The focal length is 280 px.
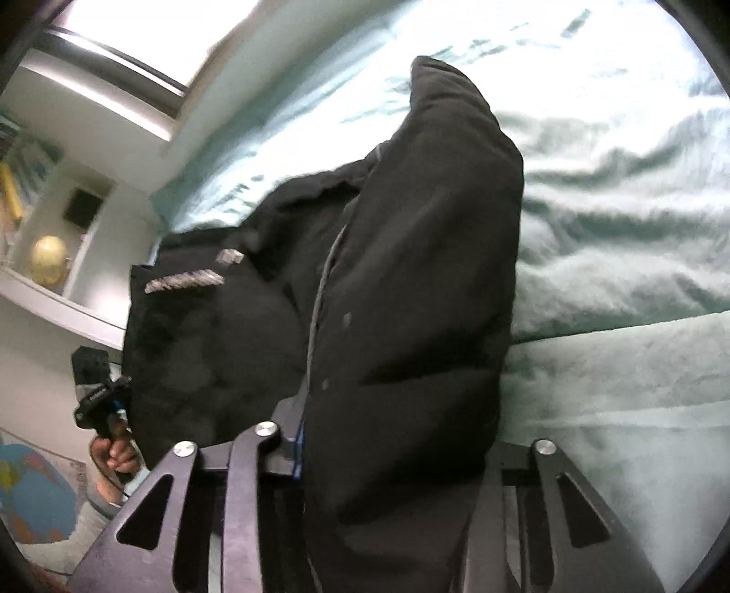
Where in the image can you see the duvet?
[615, 227]

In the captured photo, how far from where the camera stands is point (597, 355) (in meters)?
0.11

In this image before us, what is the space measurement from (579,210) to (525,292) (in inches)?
2.57

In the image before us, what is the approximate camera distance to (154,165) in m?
0.73

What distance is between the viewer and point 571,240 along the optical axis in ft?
0.43

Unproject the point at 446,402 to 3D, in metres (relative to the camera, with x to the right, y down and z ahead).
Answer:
(0.021, 0.024, 0.065)

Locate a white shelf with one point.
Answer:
(54,300)

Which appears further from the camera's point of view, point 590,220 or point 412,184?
point 590,220

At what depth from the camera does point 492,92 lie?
187mm

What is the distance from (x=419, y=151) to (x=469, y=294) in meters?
0.05

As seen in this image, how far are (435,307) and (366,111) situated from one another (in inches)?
14.53

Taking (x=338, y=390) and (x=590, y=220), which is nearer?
(x=338, y=390)

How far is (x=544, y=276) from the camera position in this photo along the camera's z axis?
140mm

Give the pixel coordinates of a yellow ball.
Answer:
(47,260)

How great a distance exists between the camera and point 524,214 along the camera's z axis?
0.514 ft

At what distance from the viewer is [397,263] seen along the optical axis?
7.5 cm

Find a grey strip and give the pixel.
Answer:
(182,281)

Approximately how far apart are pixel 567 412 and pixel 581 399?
1.0 cm

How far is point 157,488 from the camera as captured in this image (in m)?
0.05

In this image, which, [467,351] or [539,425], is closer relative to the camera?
[467,351]

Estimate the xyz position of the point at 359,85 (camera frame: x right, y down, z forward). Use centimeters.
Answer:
(-0.4, -35.2, 35.5)
